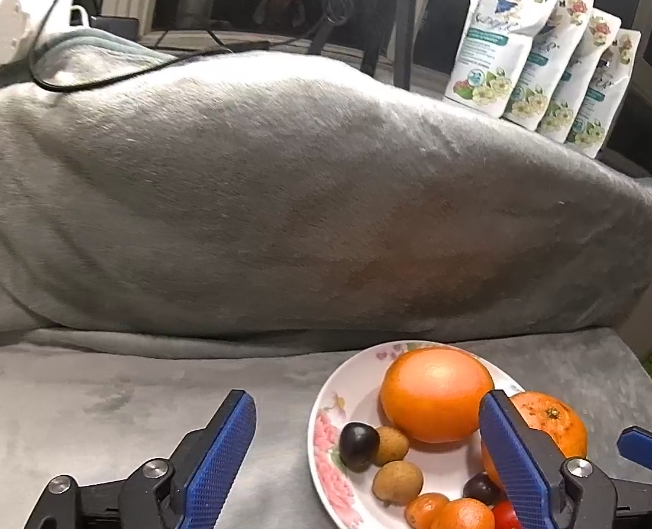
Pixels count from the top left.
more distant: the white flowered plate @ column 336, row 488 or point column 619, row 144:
point column 619, row 144
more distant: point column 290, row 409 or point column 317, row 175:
point column 290, row 409
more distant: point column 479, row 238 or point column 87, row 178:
point column 479, row 238
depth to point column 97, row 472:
16.5 centimetres
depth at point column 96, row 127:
15.1 centimetres
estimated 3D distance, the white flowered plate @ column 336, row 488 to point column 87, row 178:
21.8 centimetres
